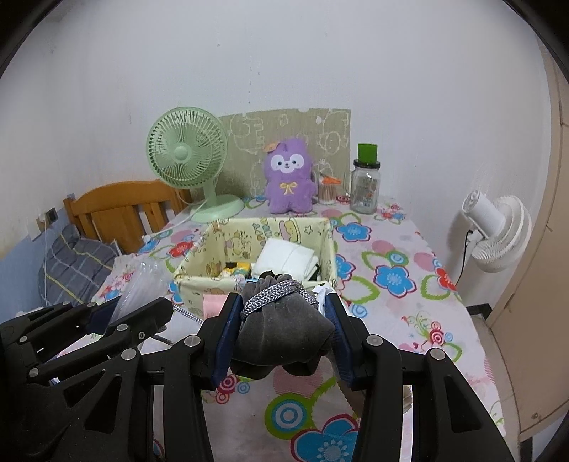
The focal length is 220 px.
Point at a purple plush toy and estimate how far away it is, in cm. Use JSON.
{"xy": [290, 178], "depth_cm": 55.7}
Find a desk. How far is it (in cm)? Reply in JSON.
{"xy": [409, 320], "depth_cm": 26.7}
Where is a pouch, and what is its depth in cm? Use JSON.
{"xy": [285, 338], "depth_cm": 9.0}
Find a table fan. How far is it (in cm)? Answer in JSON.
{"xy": [189, 153], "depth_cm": 44.0}
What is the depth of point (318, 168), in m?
0.647
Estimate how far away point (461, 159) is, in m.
0.532
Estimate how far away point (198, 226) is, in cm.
56.9
